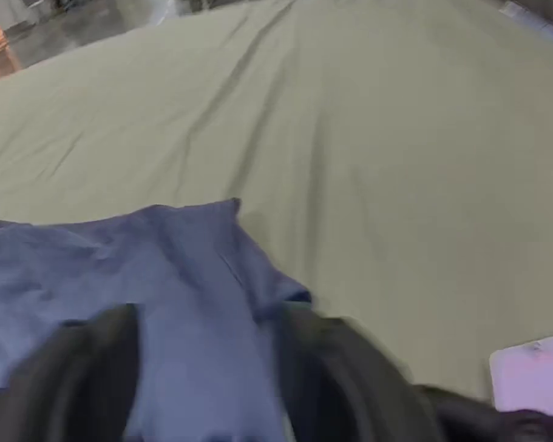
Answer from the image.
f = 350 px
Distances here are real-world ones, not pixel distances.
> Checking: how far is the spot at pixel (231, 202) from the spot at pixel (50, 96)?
60.9 centimetres.
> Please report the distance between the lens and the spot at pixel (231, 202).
29.2 centimetres.
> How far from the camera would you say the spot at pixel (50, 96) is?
61.0 centimetres.
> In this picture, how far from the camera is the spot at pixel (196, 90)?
48.8 centimetres.
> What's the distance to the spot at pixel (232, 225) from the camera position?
27.7 centimetres.
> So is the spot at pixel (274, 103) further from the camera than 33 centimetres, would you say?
Yes.
